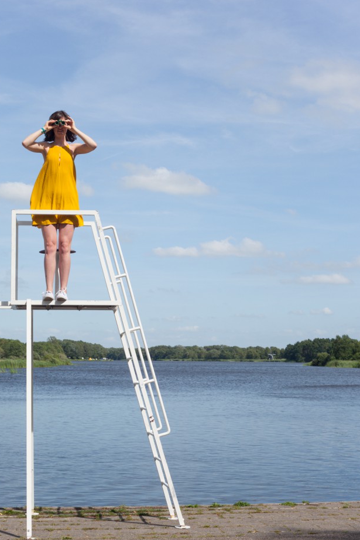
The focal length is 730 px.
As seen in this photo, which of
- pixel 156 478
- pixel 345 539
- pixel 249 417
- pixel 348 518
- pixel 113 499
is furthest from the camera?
pixel 249 417

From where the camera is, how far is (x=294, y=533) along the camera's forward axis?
834 centimetres

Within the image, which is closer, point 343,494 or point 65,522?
point 65,522

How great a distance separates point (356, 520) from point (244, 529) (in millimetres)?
1709

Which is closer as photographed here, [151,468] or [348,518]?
[348,518]

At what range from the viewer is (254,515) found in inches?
389

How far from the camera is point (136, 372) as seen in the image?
8.97 meters

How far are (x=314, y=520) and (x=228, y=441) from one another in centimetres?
1882

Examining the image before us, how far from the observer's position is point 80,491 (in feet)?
56.6

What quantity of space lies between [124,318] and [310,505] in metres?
4.42

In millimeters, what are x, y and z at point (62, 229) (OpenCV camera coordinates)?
(-1483, -508, 9200)

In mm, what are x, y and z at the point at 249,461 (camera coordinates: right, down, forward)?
(2157, 5938, 22478)

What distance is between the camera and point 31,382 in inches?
362

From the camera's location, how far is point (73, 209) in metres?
9.21

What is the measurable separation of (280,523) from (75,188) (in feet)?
16.4

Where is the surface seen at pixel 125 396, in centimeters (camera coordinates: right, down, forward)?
(-442, 1024, 5892)

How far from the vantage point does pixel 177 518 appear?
9.48 m

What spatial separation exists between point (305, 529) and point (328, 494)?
864cm

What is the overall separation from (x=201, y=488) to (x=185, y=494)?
0.96 m

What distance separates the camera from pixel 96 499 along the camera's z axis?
16.1 meters

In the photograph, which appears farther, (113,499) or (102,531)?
(113,499)

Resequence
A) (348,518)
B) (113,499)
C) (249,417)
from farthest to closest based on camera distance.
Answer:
1. (249,417)
2. (113,499)
3. (348,518)

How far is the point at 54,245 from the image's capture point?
30.3 ft
